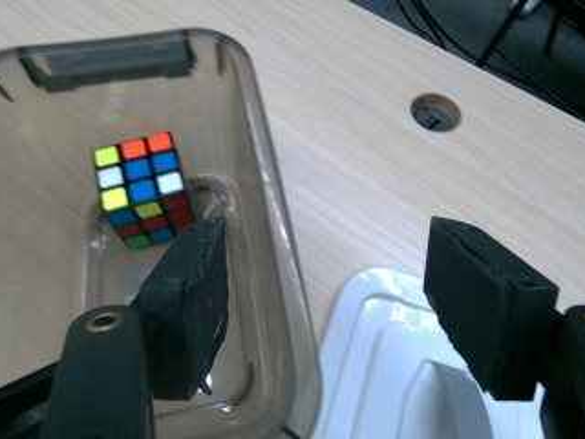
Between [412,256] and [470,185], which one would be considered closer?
[412,256]

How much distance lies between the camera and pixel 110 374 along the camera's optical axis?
0.054 m

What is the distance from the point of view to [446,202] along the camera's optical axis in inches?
13.35

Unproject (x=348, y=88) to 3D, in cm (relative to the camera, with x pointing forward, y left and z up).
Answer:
(39.5, -5.5, 13.0)

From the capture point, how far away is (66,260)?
304 millimetres

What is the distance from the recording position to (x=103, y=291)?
29.4 cm

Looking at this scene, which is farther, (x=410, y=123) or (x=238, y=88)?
(x=410, y=123)

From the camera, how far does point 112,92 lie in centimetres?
25.9

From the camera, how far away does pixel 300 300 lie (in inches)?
6.47

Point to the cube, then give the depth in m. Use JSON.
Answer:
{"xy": [143, 189], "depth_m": 0.262}

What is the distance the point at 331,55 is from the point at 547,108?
0.222 metres

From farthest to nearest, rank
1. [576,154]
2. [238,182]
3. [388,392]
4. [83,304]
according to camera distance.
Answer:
[576,154], [238,182], [83,304], [388,392]

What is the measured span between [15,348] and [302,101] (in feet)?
1.012

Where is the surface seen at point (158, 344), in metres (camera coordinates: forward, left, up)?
(0.071, 0.024, -0.022)

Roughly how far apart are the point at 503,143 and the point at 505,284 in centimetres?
35.0

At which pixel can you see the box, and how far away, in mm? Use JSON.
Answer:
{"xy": [271, 227], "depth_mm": 180}

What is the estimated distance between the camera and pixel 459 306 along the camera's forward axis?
0.084 m

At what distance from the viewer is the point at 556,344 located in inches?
2.63

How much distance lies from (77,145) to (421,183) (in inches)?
10.85
